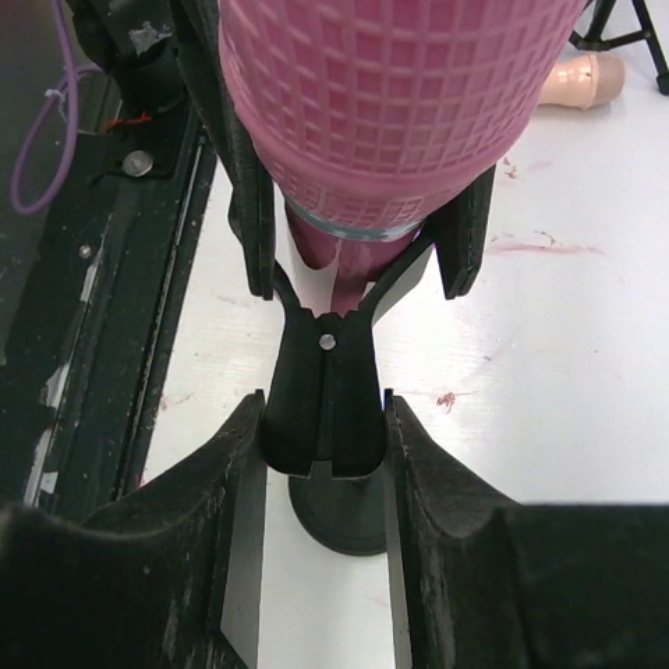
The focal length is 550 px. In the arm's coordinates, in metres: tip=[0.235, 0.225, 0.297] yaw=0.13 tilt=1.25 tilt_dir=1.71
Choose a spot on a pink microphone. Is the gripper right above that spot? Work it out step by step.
Pink microphone: pixel (374, 105)
Where the gripper would land: (330, 409)
Error right in the image ~ 0.013 m
Error up in the image ~ 0.013 m
Image right, in the arm's axes = (cos(yaw), sin(yaw)) = (cos(0.13), sin(0.13)) = (0.992, 0.130)
Image up, in the arm's axes = (-sin(yaw), cos(yaw)) = (-0.130, 0.992)
Move = error right * image right + error up * image up = 0.013 * (0.992, 0.130) + 0.013 * (-0.130, 0.992) = (0.011, 0.015) m
Goal = tip + move = (0.235, 0.225) + (0.011, 0.015) = (0.246, 0.240) m
Length of the move = sqrt(0.011**2 + 0.015**2) = 0.019 m
Lined up (within 0.02 m)? 0.019 < 0.02, so yes
